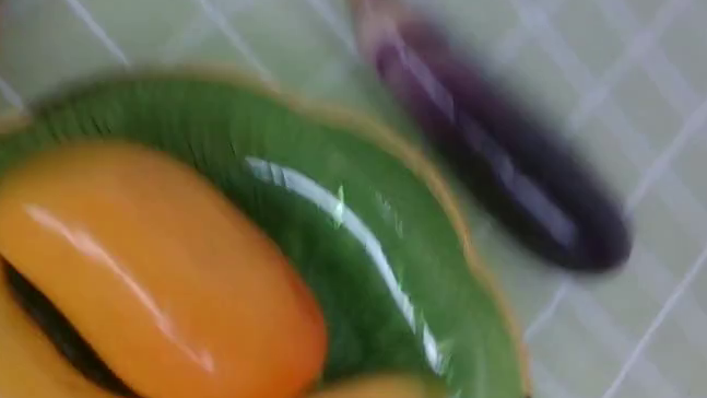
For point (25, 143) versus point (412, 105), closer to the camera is point (25, 143).
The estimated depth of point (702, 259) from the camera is 19.7 inches.
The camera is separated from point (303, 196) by 14.0 inches.
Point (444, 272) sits 14.3 inches from the camera.
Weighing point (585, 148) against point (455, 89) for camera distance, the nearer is point (455, 89).
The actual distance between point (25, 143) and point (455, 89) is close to 6.6 inches.
